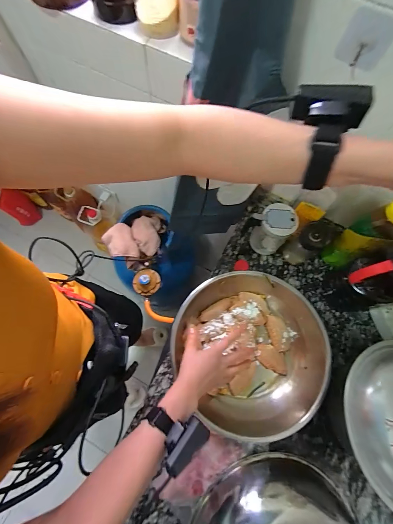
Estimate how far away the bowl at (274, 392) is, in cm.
52.9
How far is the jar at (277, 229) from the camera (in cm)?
59.8
